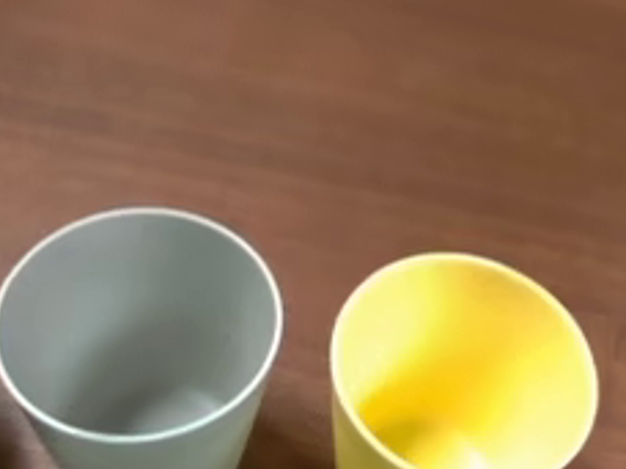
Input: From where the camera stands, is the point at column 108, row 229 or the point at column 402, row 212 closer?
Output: the point at column 108, row 229
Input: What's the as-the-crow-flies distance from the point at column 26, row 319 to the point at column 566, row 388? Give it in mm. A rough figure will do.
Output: approx. 157 mm
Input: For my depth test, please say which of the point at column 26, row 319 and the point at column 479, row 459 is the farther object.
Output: the point at column 479, row 459
